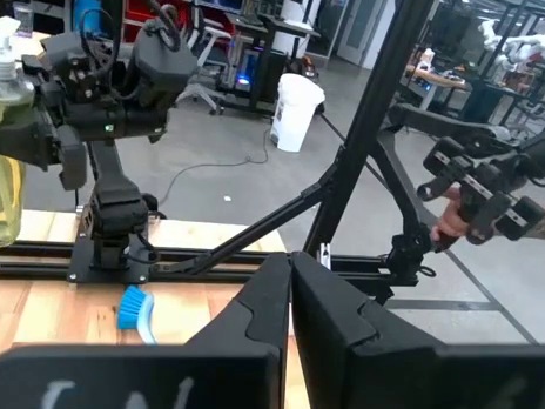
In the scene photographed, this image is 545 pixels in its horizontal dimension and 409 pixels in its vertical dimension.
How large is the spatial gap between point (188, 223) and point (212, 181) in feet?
6.386

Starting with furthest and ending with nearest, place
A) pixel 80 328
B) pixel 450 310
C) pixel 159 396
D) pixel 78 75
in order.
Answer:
1. pixel 450 310
2. pixel 80 328
3. pixel 78 75
4. pixel 159 396

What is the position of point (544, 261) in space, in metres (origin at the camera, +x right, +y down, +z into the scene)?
(2.161, 0.454, 3.090)

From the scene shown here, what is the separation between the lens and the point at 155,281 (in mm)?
654

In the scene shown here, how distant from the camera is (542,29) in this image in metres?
4.295

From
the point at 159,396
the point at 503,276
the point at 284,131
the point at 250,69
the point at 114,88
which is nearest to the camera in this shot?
the point at 159,396

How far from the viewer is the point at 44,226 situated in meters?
0.686

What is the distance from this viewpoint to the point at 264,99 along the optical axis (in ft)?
13.463

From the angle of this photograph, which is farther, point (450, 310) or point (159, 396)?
point (450, 310)

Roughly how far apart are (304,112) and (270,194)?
0.993 m

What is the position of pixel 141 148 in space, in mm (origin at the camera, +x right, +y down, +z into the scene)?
(-1002, -426, 2860)

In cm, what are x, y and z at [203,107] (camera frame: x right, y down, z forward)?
(-72.1, -101.0, 393.9)

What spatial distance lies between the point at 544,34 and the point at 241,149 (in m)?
3.652

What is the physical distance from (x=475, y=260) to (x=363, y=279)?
238.6 cm

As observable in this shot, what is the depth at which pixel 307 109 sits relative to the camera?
3.390 metres

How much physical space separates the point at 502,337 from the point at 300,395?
6.842 feet

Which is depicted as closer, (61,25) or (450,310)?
(450,310)

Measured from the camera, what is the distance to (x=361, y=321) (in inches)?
2.61

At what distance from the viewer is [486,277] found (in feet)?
8.677

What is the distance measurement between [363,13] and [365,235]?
4242mm

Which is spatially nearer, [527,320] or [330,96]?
[527,320]

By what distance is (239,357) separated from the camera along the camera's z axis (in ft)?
0.110

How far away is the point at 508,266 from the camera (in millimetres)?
2871
